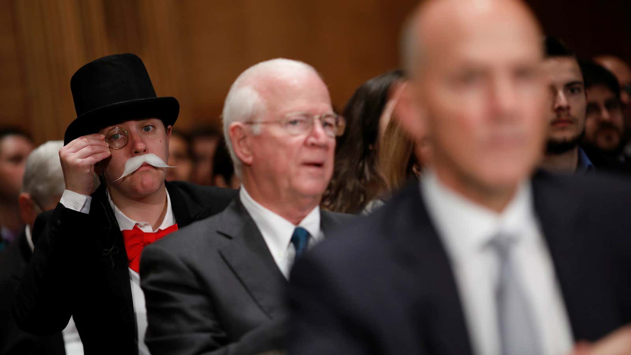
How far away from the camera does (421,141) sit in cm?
578

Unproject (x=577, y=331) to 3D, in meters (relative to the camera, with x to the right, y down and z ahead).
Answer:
(0.40, 0.23, 2.28)

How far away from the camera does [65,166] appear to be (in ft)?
17.6

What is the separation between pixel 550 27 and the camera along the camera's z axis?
15.1 metres

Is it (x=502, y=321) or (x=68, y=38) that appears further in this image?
(x=68, y=38)

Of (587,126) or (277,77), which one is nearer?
(277,77)

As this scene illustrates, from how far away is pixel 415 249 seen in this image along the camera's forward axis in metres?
2.33

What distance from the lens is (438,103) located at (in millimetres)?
2250

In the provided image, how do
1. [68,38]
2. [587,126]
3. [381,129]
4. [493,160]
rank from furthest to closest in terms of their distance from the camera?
[68,38] > [587,126] > [381,129] > [493,160]

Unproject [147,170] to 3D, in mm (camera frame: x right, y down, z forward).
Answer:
(-604, -23, 5418)

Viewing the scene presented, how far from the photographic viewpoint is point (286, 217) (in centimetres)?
471

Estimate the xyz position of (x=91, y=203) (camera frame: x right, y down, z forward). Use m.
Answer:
(-0.82, 0.10, 5.56)

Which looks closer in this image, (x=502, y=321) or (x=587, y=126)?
(x=502, y=321)

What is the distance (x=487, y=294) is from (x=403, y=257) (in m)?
0.15

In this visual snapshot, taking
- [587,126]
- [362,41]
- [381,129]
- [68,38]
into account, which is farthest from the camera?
[362,41]

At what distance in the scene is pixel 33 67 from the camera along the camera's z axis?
1217cm

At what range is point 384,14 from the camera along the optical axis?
567 inches

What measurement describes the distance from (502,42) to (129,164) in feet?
10.8

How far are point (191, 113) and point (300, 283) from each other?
36.1 ft

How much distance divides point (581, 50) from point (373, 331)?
13.8 m

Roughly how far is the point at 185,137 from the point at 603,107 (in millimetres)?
3515

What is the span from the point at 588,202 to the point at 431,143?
29 centimetres

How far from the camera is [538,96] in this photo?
2.26 meters
